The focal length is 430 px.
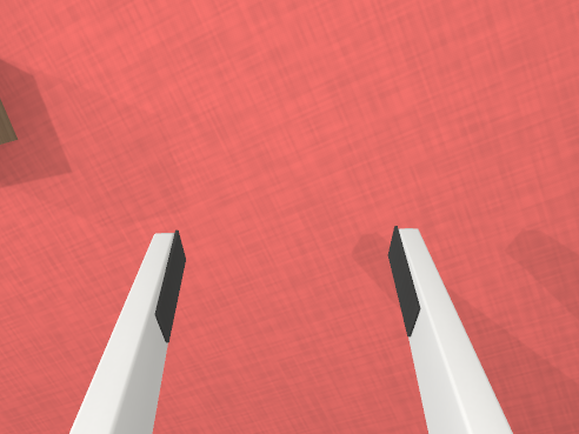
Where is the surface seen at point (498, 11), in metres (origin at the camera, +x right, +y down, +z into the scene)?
(0.080, -0.079, 0.159)

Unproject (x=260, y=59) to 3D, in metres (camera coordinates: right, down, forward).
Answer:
(-0.012, -0.066, 0.175)

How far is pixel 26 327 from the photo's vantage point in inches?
9.50

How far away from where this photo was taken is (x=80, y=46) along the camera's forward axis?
181 millimetres

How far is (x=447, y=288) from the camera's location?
0.205 metres

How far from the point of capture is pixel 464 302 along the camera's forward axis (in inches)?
8.14

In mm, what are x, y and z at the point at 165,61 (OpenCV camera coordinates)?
(-53, -66, 180)

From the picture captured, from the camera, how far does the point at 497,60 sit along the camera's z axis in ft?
0.543

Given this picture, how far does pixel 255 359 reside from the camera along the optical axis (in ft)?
0.762

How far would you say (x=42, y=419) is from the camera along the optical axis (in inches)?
10.47

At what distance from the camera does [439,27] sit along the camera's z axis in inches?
6.43

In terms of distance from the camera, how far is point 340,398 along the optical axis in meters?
0.236
